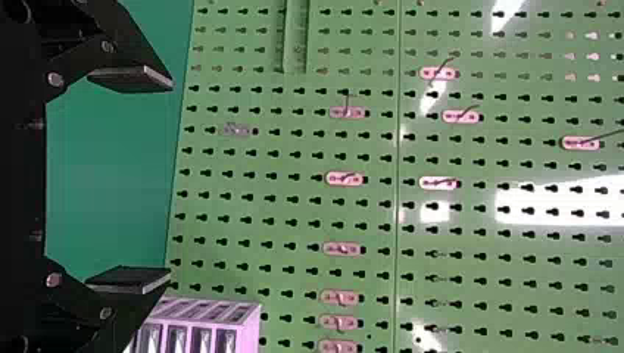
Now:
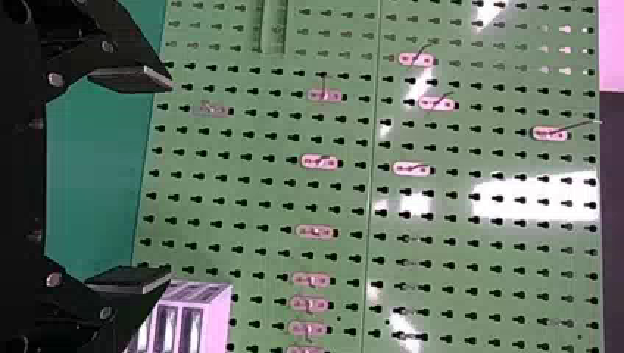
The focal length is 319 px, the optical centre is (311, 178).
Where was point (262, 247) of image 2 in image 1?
[290, 265]
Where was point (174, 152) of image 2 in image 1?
[201, 173]
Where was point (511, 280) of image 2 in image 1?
[547, 295]
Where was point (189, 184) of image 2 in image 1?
[216, 204]
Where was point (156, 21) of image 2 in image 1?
[180, 45]
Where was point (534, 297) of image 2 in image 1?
[573, 314]
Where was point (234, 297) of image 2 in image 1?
[264, 316]
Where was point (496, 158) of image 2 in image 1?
[525, 169]
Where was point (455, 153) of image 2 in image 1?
[482, 166]
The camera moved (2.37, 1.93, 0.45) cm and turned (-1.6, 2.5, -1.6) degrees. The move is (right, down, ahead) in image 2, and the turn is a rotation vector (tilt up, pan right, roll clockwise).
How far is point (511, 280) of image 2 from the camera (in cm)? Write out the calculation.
In image 1: (547, 295)
Lens distortion: small
Corrected for the turn = (547, 295) rotated by (1.6, -2.5, 1.6) degrees = (521, 288)
Parallax in x = 521 - 511 = 10 px
Pixels from centre = 521 - 311 = 210 px
Depth = (focal length * move right - pixels from centre * move ahead) / parallax = (319 * 2.37 - 210 * 0.45) / 10 = (756.03 - 94.5) / 10 = 661.53 / 10 = 66.2 cm
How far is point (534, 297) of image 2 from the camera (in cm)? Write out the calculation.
In image 1: (573, 314)
Lens distortion: small
Corrected for the turn = (573, 314) rotated by (1.6, -2.5, 1.6) degrees = (544, 306)
Parallax in x = 544 - 534 = 10 px
Pixels from centre = 544 - 311 = 233 px
Depth = (focal length * move right - pixels from centre * move ahead) / parallax = (319 * 2.37 - 233 * 0.45) / 10 = (756.03 - 104.85) / 10 = 651.18 / 10 = 65.1 cm
